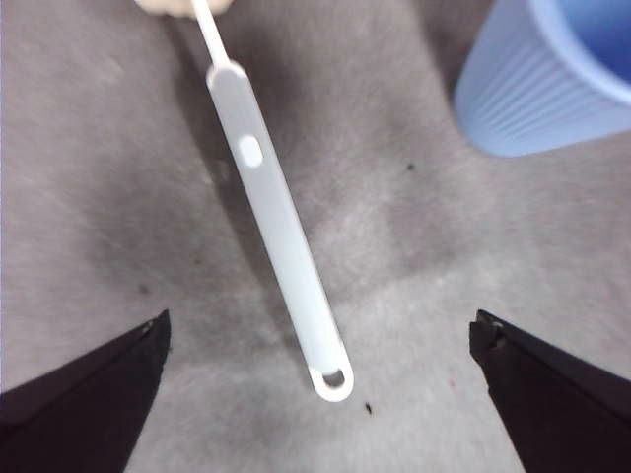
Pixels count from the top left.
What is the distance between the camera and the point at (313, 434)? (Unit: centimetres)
Approximately 21.6 centimetres.
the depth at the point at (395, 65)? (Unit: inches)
Approximately 9.2 inches.
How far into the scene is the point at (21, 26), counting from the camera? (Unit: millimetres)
Approximately 227 millimetres.
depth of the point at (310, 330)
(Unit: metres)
Approximately 0.211 metres.
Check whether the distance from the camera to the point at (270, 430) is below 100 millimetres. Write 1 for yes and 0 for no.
0
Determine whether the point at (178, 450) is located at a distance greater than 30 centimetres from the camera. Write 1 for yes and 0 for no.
0
